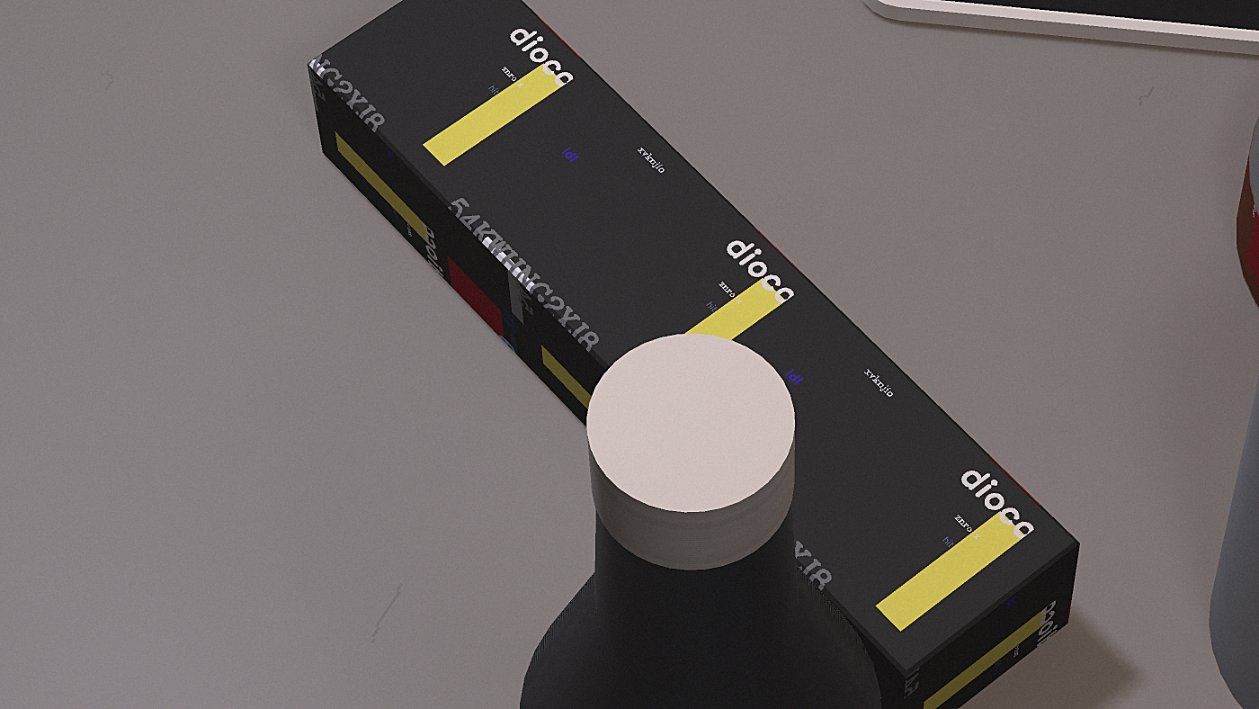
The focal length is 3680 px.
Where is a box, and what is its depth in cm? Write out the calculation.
Position in the image: (671, 256)
Edge pixels: (362, 26), (1016, 663)
Span in the image = sqrt((1016 - 362)^2 + (663 - 26)^2) = 913 px
Real span: about 20.2 cm
Depth = focal length * real span / span in the image = 3680 * 20.2 / 913 = 81.4 cm
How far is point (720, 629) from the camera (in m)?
0.552
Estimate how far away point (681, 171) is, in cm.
79.0
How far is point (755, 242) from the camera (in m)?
0.780
